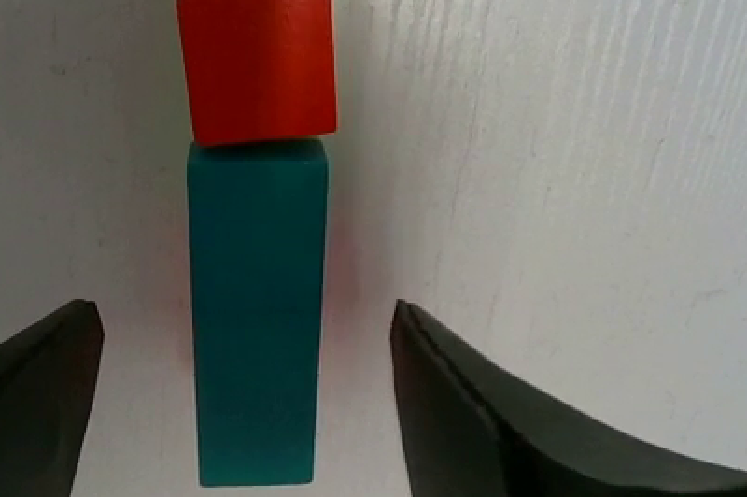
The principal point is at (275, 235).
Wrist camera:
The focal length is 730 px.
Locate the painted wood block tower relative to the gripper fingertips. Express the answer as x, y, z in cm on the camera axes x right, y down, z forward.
(0.4, -4.6, -2.9)
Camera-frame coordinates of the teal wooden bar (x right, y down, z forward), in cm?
(-0.3, 3.4, 15.0)
